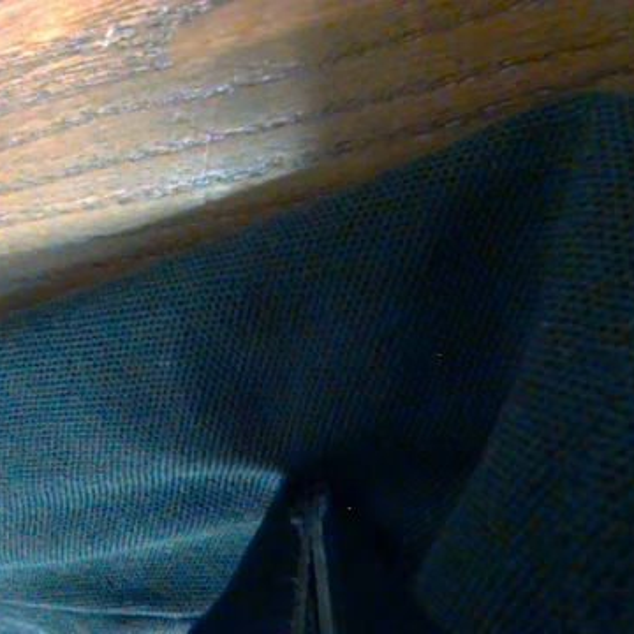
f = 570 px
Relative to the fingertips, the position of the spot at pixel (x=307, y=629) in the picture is lower.
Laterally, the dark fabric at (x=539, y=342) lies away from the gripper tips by 2.7 centimeters right.
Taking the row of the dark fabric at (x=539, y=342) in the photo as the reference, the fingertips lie below it.
